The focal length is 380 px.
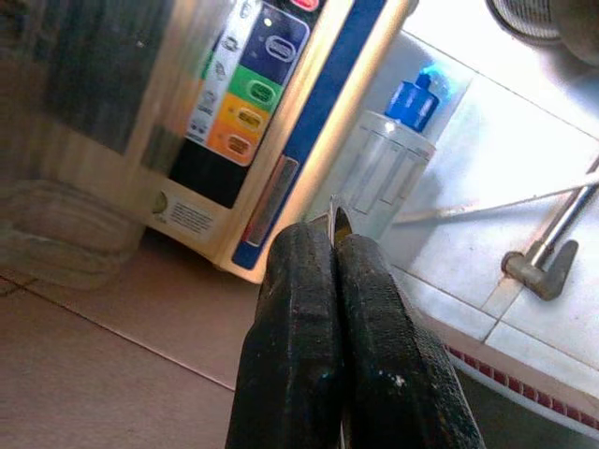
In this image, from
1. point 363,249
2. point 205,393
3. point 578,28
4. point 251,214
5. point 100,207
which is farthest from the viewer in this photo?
point 578,28

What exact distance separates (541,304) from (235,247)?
1.313ft

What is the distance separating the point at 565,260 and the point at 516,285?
3.20 inches

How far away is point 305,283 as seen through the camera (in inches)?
2.67

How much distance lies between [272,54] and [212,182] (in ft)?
0.305

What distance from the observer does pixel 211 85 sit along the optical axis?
9.59 inches

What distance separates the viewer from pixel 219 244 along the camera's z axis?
0.892 feet

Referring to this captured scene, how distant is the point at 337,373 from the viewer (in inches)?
2.23

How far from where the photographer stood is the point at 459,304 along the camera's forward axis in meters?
0.462

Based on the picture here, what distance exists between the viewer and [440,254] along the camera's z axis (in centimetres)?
44.7

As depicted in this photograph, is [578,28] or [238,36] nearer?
[238,36]

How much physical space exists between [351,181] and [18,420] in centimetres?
20.7

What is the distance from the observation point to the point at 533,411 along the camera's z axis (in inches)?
15.46

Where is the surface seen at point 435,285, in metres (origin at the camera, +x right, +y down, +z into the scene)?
(0.165, 0.069, 0.457)

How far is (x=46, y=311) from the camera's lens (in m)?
0.188

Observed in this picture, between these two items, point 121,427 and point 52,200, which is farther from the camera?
point 52,200

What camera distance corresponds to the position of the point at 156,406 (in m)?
0.174

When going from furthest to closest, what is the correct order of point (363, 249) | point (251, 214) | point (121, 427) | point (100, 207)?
point (251, 214)
point (100, 207)
point (121, 427)
point (363, 249)

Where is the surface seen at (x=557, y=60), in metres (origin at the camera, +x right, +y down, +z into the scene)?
(0.272, -0.179, 0.392)

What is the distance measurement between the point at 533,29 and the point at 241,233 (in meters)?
0.356

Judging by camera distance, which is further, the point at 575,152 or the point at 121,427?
the point at 575,152

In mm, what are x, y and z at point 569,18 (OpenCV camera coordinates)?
(232, -183, 320)

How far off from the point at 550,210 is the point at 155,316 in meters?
0.430
